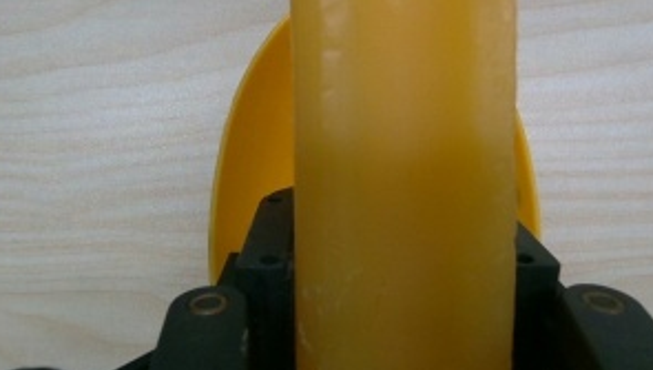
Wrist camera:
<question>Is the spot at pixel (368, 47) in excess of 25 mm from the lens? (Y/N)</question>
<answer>Y</answer>
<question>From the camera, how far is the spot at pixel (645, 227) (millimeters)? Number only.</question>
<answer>174</answer>
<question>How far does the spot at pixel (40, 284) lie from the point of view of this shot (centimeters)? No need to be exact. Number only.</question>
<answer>16</answer>
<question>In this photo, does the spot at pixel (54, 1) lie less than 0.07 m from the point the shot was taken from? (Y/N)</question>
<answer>N</answer>
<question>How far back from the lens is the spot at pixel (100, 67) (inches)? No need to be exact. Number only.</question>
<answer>7</answer>
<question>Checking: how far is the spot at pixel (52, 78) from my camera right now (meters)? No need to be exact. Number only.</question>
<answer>0.17</answer>
